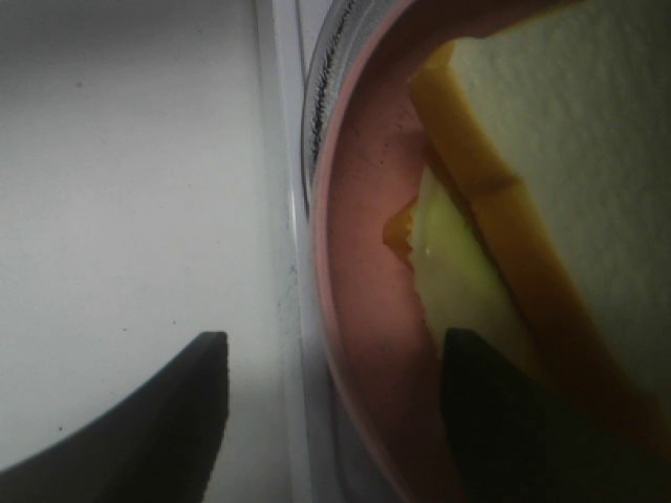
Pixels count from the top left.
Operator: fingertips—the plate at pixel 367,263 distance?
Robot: It's 1.8 inches.
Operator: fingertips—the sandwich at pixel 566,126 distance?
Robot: It's 3.4 inches.
